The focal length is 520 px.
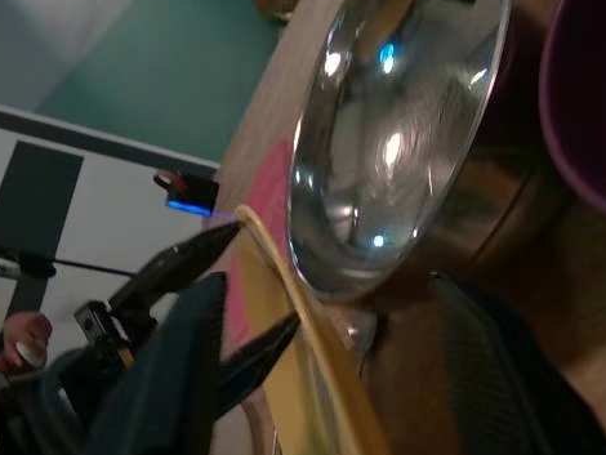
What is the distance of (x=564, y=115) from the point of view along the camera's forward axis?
0.14 metres

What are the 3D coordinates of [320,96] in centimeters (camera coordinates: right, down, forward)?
(1.0, -7.8, 30.7)

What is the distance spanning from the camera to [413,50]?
268 mm

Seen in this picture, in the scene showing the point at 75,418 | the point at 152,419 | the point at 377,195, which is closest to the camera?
the point at 152,419

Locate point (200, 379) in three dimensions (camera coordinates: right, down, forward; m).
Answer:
(-0.015, 0.023, 0.078)

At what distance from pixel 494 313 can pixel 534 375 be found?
0.01m

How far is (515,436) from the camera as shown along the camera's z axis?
0.237 ft

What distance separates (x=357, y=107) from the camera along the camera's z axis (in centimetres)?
29.8

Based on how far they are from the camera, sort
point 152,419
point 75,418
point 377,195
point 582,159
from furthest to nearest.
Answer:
point 377,195 → point 75,418 → point 582,159 → point 152,419

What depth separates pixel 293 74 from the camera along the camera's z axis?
573 millimetres

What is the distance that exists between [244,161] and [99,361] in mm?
549

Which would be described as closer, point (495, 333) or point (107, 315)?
point (495, 333)

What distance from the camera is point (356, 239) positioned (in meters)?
0.28

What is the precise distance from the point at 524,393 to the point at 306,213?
8.87 inches

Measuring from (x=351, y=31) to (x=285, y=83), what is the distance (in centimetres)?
32.6

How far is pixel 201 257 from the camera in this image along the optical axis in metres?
0.23

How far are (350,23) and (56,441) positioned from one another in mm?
243

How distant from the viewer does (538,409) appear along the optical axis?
0.233ft

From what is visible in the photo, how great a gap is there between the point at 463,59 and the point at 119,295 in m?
0.19

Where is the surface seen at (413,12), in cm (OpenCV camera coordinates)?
(5.4, -10.7, 26.1)

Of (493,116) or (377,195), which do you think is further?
(377,195)

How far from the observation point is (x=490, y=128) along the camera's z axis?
150 millimetres

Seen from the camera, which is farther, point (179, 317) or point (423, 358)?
point (423, 358)
